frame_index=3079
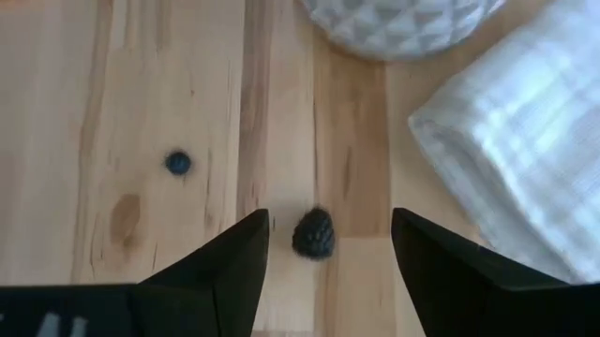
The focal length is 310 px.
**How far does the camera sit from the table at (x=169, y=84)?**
7.5 in.

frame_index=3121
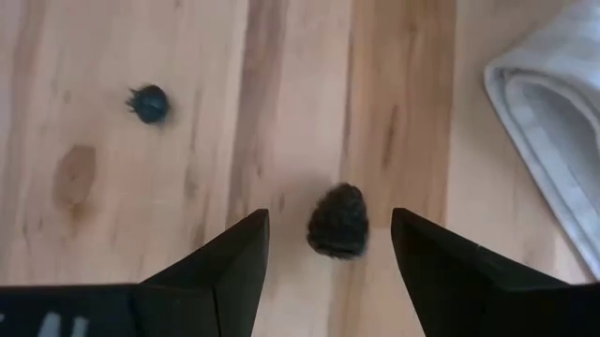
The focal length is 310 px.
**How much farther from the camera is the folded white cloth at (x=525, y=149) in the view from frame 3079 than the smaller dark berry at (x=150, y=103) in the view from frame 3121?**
1.2 in.

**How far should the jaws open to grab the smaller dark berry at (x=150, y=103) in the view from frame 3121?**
0.6 in.

